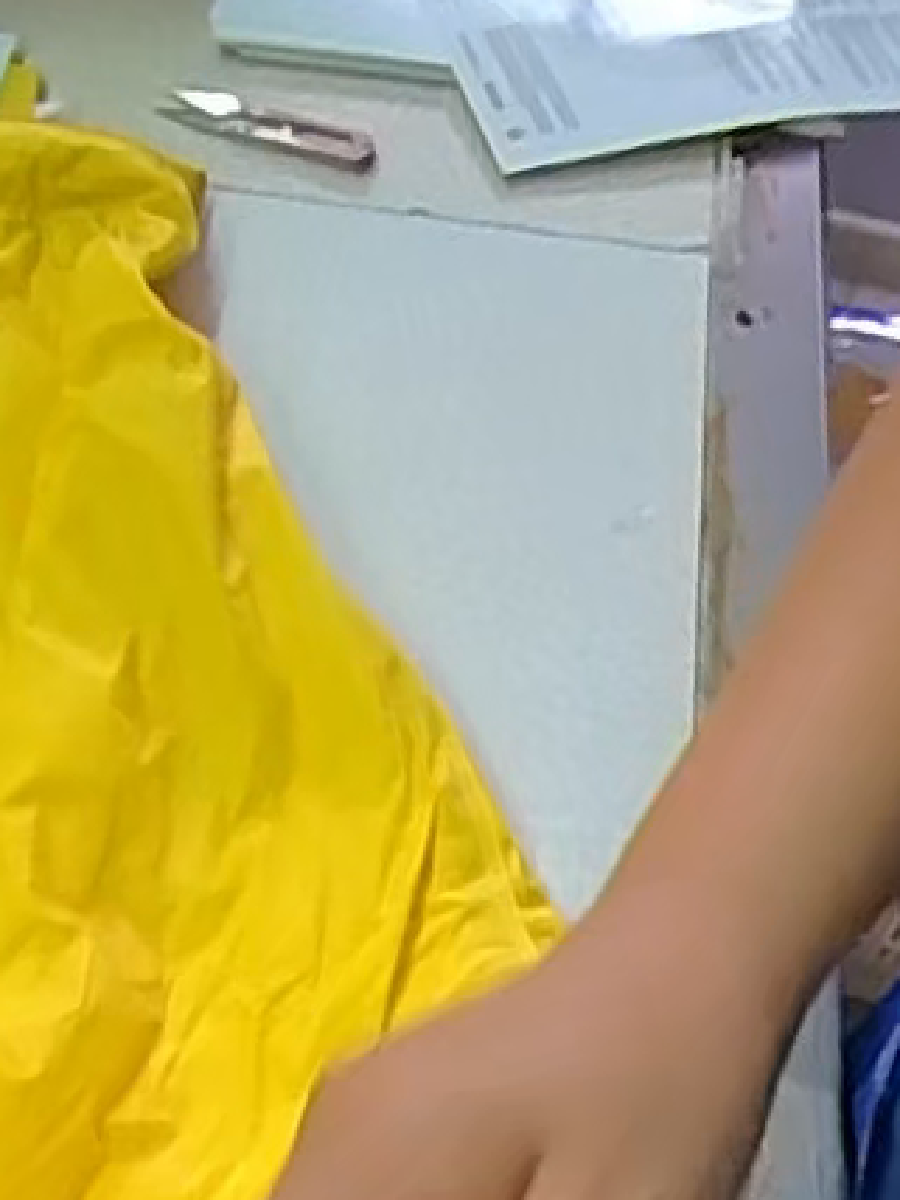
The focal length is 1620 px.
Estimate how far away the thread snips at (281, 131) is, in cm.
73.0
